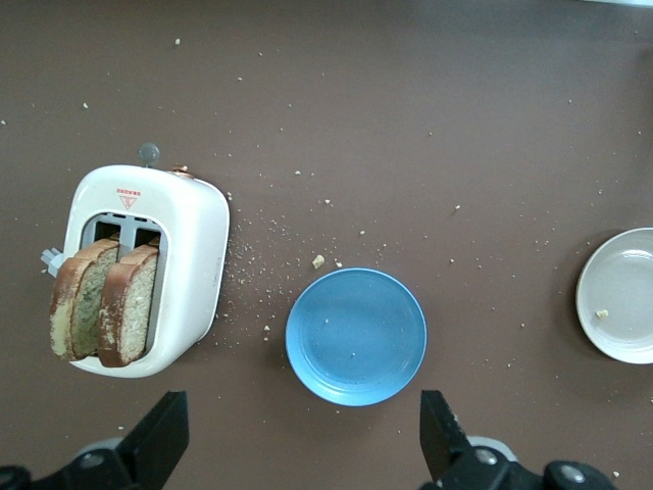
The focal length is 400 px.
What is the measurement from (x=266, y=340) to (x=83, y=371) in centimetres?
27.0

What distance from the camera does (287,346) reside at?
1.796 feet

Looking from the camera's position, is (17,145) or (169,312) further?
(17,145)

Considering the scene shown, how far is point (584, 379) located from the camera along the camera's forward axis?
58.9 cm

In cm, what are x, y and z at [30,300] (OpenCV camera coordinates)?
(-42.8, 7.3, 55.8)

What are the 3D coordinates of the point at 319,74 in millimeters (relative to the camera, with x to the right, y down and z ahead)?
(-14, -244, 548)

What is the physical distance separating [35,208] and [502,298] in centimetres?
67.9

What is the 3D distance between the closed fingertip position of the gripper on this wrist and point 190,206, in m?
0.300

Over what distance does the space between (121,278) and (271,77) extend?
0.349 m

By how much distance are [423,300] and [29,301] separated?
22.28 inches

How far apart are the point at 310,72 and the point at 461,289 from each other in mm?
375

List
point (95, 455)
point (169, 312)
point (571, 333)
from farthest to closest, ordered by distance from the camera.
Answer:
point (571, 333) > point (169, 312) > point (95, 455)

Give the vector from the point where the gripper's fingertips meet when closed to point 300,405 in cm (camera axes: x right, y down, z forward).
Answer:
(-3.3, 16.8, 41.7)

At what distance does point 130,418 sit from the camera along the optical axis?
1.887 ft

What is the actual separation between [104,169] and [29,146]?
0.807ft

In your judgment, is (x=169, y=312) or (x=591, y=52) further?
(x=591, y=52)

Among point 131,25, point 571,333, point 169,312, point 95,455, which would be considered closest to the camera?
point 95,455

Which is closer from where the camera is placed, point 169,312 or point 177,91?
point 169,312

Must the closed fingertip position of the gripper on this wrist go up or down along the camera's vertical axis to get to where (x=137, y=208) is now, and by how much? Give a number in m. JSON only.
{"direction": "up", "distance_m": 0.103}

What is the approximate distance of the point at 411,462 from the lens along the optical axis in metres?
0.593

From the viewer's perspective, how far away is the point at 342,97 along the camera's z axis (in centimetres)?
55.1

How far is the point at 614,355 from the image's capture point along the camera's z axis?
1.853ft

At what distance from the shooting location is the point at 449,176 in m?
0.563

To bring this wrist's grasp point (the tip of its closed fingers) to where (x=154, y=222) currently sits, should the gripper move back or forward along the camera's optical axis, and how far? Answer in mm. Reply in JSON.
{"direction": "forward", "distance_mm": 234}

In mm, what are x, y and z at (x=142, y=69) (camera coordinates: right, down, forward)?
(-259, -247, 540)

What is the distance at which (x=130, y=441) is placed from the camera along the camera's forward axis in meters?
0.115

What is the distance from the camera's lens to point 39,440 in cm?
57.4
